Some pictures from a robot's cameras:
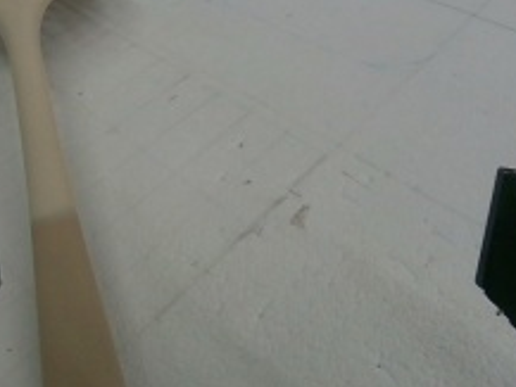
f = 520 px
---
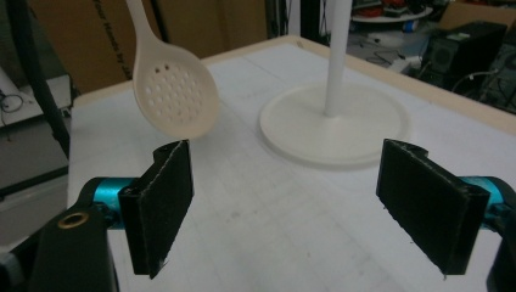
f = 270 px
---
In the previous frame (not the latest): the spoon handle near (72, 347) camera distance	0.155 meters
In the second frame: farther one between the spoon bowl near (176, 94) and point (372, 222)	the spoon bowl near (176, 94)
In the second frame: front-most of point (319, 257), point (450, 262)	point (450, 262)
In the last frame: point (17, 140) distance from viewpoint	1.690 meters
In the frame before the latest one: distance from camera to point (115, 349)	0.158 meters
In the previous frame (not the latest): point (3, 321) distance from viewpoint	0.161 meters
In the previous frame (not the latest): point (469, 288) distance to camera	0.180 meters
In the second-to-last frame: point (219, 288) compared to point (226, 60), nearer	point (219, 288)
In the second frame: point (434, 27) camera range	2.485 meters
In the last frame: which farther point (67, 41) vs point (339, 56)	point (67, 41)
